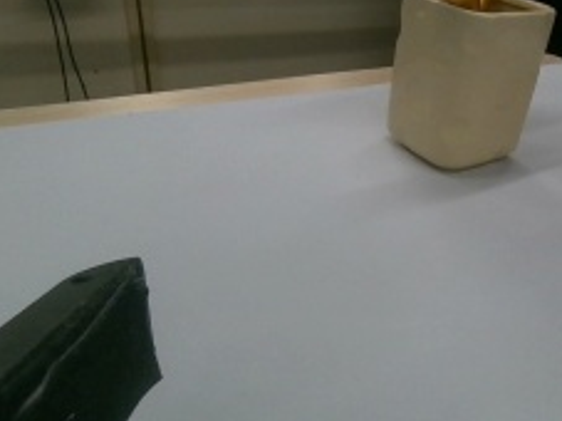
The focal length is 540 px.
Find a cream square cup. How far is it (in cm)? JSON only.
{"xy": [469, 53], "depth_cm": 32.8}
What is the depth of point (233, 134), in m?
0.40
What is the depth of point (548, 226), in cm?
33.2
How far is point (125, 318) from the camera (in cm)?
8.1
